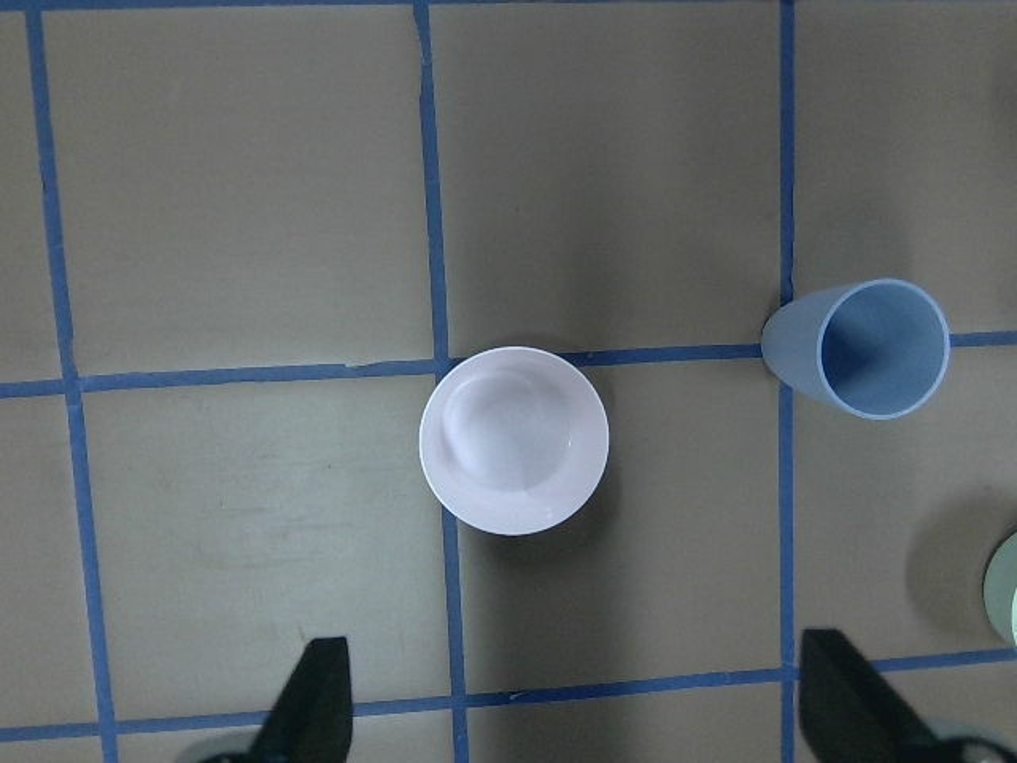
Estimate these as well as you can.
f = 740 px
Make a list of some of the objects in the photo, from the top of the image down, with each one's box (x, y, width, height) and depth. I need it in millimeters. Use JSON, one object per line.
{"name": "blue cup", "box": [761, 278, 189, 142], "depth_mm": 469}
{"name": "white plate", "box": [420, 347, 189, 189], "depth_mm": 503}

